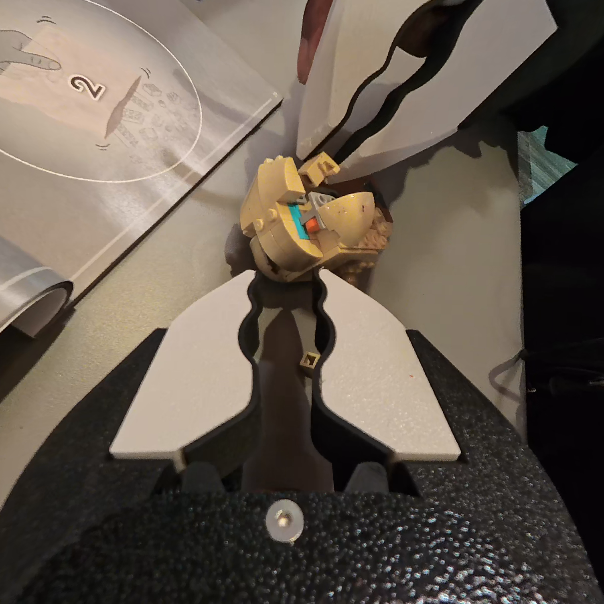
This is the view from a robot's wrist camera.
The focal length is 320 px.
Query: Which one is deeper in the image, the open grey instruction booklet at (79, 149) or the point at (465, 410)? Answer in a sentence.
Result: Of the point at (465, 410) and the open grey instruction booklet at (79, 149), the one farther from the camera is the open grey instruction booklet at (79, 149).
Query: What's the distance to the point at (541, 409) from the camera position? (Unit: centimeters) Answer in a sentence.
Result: From where the picture was taken, the point at (541, 409) is about 23.6 centimetres away.
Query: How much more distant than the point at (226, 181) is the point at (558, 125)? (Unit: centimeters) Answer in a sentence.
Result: The distance from the camera to the point at (558, 125) minus the distance to the point at (226, 181) comes out to 16.0 centimetres.
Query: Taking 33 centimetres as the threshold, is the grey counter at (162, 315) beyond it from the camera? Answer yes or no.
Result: No
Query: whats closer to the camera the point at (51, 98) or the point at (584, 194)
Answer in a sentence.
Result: From the camera's viewpoint, the closer of the point at (51, 98) and the point at (584, 194) is the point at (51, 98).
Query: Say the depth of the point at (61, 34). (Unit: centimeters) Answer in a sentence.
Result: From where the picture was taken, the point at (61, 34) is about 15.0 centimetres away.
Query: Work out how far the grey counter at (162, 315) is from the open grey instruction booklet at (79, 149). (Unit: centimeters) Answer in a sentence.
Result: The distance of the grey counter at (162, 315) from the open grey instruction booklet at (79, 149) is about 8.3 centimetres.
